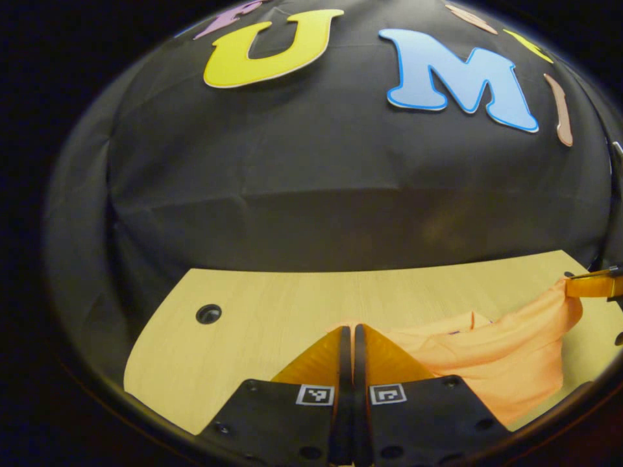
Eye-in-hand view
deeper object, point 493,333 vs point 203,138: point 203,138
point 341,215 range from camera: 39.3 centimetres
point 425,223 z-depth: 37.1 centimetres
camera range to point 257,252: 45.8 centimetres
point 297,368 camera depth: 8.6 centimetres
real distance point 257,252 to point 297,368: 39.0 centimetres
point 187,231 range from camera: 46.9 centimetres
